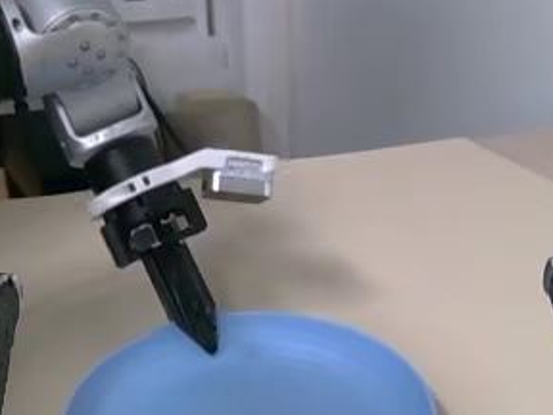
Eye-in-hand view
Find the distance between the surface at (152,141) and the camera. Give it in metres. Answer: 0.46
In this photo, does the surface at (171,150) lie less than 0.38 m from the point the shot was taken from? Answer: nope
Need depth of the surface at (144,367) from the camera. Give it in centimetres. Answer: 44
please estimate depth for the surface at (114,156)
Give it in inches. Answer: 18
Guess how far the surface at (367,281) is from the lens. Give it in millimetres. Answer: 546
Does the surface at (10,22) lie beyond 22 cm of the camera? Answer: yep
